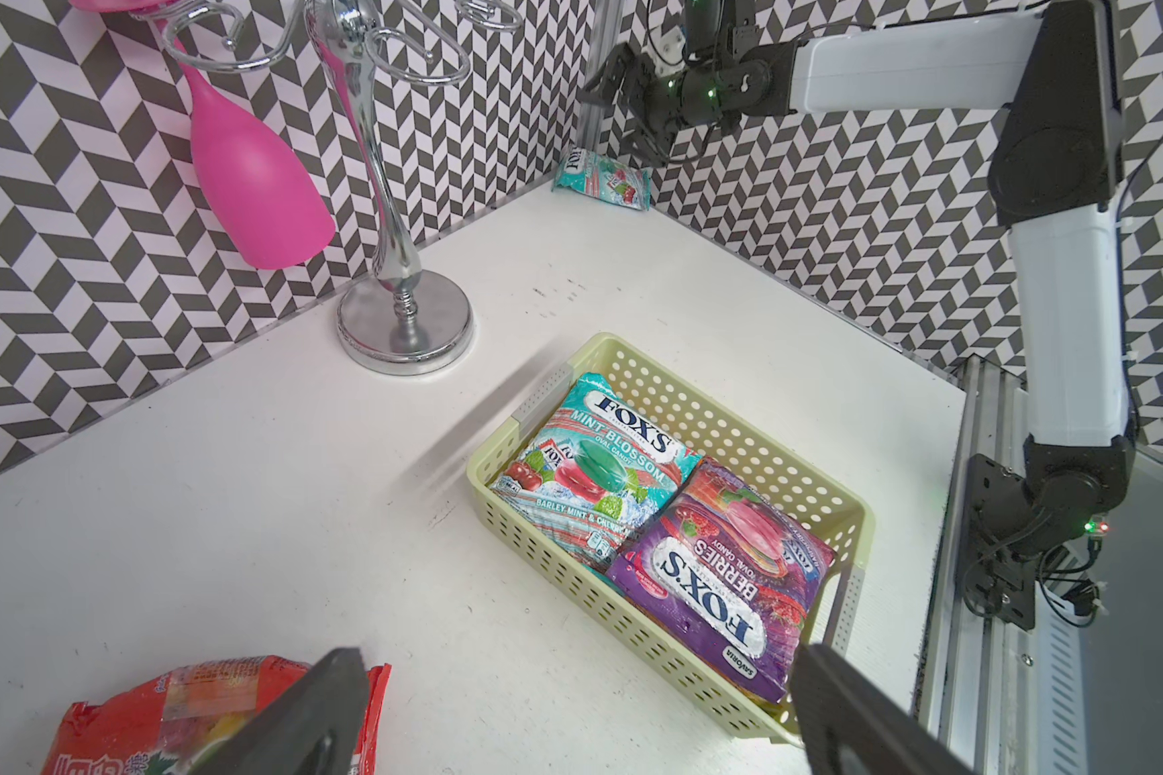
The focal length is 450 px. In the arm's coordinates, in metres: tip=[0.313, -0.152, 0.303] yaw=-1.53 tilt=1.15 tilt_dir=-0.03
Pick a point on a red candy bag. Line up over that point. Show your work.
Red candy bag: pixel (158, 729)
Spot straight below the gripper: (501, 747)
Error right in the image ~ -0.197 m
Error up in the image ~ 0.005 m
Image right, in the arm's axes = (cos(yaw), sin(yaw)) = (cos(-1.53), sin(-1.53)) = (0.041, -0.999)
Image up, in the arm's axes = (-sin(yaw), cos(yaw)) = (0.999, 0.041)
Move = error right * image right + error up * image up = -0.197 * (0.041, -0.999) + 0.005 * (0.999, 0.041) = (-0.003, 0.197) m
Goal = tip + move = (0.313, -0.152) + (-0.003, 0.197) = (0.310, 0.045) m
Length of the move = sqrt((-0.003)**2 + 0.197**2) = 0.197 m
Already lined up (within 0.02 m)? 0.197 >= 0.02, so no
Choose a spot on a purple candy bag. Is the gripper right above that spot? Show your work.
Purple candy bag: pixel (727, 569)
Spot straight below the gripper: (501, 747)
Error right in the image ~ 0.162 m
Error up in the image ~ 0.099 m
Image right, in the arm's axes = (cos(yaw), sin(yaw)) = (cos(-1.53), sin(-1.53)) = (0.041, -0.999)
Image up, in the arm's axes = (-sin(yaw), cos(yaw)) = (0.999, 0.041)
Move = error right * image right + error up * image up = 0.162 * (0.041, -0.999) + 0.099 * (0.999, 0.041) = (0.106, -0.158) m
Goal = tip + move = (0.313, -0.152) + (0.106, -0.158) = (0.419, -0.310) m
Length of the move = sqrt(0.106**2 + (-0.158)**2) = 0.190 m
Lined up (within 0.02 m)? 0.190 >= 0.02, so no
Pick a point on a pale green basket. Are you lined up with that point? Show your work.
Pale green basket: pixel (802, 491)
Spot straight below the gripper: (501, 747)
Error right in the image ~ 0.264 m
Error up in the image ~ 0.177 m
Image right, in the arm's axes = (cos(yaw), sin(yaw)) = (cos(-1.53), sin(-1.53)) = (0.041, -0.999)
Image up, in the arm's axes = (-sin(yaw), cos(yaw)) = (0.999, 0.041)
Move = error right * image right + error up * image up = 0.264 * (0.041, -0.999) + 0.177 * (0.999, 0.041) = (0.188, -0.256) m
Goal = tip + move = (0.313, -0.152) + (0.188, -0.256) = (0.501, -0.408) m
Length of the move = sqrt(0.188**2 + (-0.256)**2) = 0.318 m
Lined up (within 0.02 m)? 0.318 >= 0.02, so no
